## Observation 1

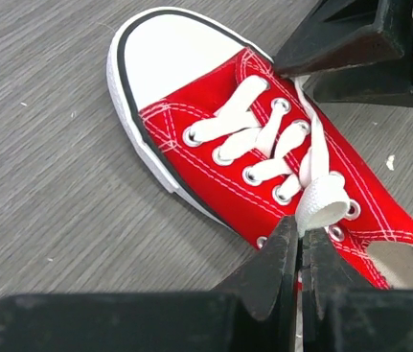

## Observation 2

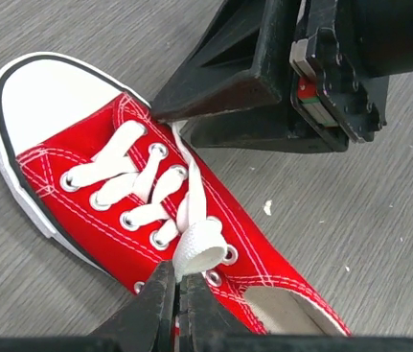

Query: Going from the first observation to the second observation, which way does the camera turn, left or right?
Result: right
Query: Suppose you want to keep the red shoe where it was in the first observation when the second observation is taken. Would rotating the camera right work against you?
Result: yes
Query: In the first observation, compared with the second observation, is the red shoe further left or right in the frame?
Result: right
